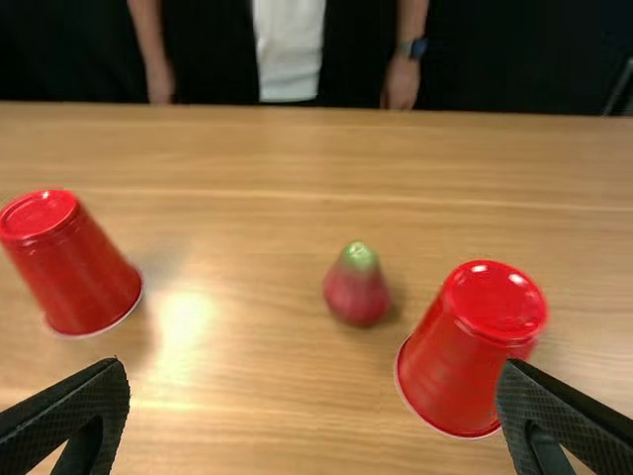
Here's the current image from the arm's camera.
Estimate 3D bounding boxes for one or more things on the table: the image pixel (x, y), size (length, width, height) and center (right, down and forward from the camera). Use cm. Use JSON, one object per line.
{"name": "pink and green fruit", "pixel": [355, 290], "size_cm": [5.4, 3.7, 7.8], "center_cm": [3.4, 4.9, 33.3]}

